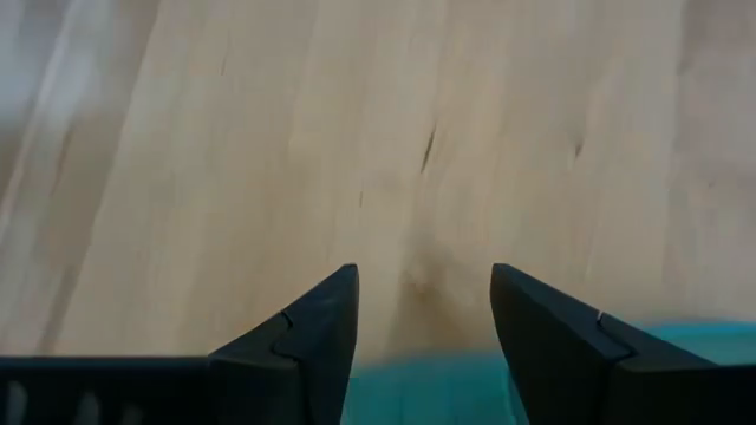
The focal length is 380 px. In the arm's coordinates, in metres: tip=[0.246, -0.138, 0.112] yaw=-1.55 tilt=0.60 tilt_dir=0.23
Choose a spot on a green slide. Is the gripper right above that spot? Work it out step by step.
Green slide: at (427, 387)
Where the gripper would land: (428, 295)
Gap right in the image ≈ -0.003 m
Gap up in the image ≈ -0.050 m
Image right, in the arm's axes = (cos(yaw), sin(yaw)) = (cos(-1.55), sin(-1.55)) = (0.021, -1.000)
Image up, in the arm's axes = (-sin(yaw), cos(yaw)) = (1.000, 0.021)
Move = gap right × image right + gap up × image up = -0.003 × (0.021, -1.000) + (-0.050) × (1.000, 0.021) = (-0.050, 0.002) m
New position = tip + move = (0.246, -0.138) + (-0.050, 0.002) = (0.196, -0.136) m
Length of the move = √((-0.050)² + 0.002²) = 0.050 m
Lined up (within 0.02 m)? 0.050 ≥ 0.02, so no
